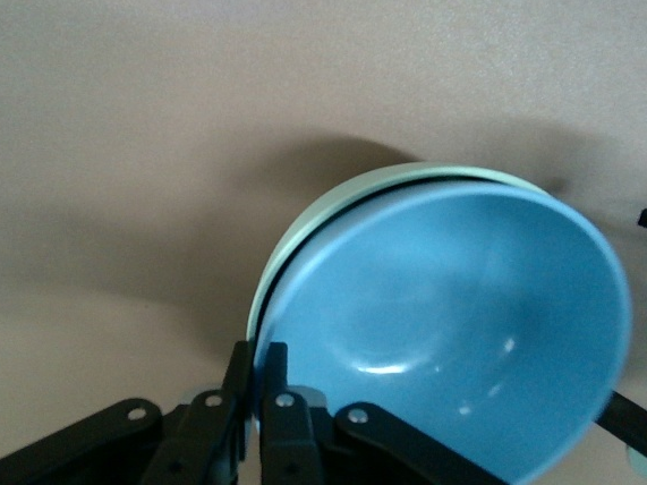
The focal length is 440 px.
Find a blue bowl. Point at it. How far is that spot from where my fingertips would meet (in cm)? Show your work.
Where the fingertips would meet: pixel (260, 383), depth ≈ 16.4 cm
Blue bowl: pixel (464, 306), depth ≈ 18.6 cm
Ahead = object depth - fingertip depth = 18.6 - 16.4 = 2.2 cm
Right of the fingertips ≈ 8.5 cm
Down from the fingertips ≈ -2.5 cm
Total distance = √(ahead² + right² + down²) = √(2.2² + 8.5² + (-2.5)²) = 9.1 cm
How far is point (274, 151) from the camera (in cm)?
19.1
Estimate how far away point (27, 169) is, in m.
0.187
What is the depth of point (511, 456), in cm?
16.4
